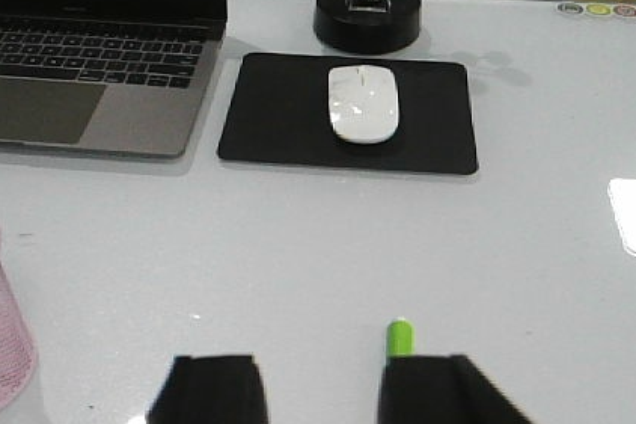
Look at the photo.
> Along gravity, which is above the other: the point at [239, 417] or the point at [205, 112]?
the point at [239, 417]
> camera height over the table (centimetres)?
~37.6 centimetres
